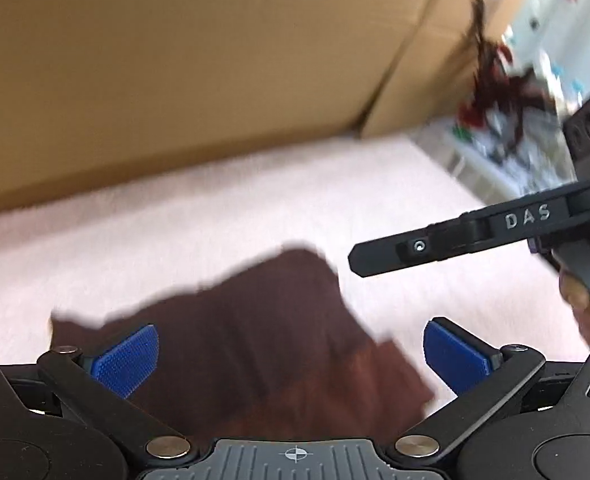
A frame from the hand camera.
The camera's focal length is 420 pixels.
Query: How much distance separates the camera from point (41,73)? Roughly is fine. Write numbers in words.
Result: Twenty-one centimetres.
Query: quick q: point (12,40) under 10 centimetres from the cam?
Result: Nope.
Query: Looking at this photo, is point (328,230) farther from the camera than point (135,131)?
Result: Yep.
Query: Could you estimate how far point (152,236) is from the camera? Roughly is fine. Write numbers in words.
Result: Thirty-two centimetres.
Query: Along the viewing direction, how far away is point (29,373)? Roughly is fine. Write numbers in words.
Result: Eight centimetres.
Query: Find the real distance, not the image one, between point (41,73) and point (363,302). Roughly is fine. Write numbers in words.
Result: Twenty-nine centimetres.
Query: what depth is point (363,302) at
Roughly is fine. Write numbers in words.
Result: Thirty-four centimetres.
